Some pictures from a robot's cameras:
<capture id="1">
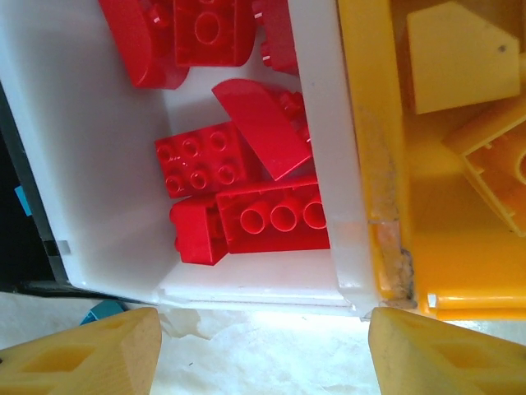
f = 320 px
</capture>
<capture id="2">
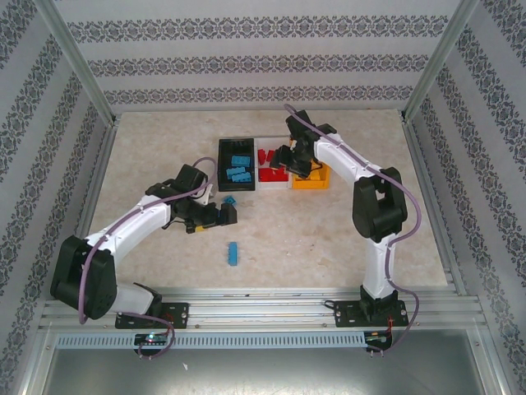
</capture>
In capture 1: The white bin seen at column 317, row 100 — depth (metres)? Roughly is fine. Around 0.08 metres.
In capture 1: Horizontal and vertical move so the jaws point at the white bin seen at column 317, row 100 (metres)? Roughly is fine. Right: 0.01 metres / up: 0.06 metres.
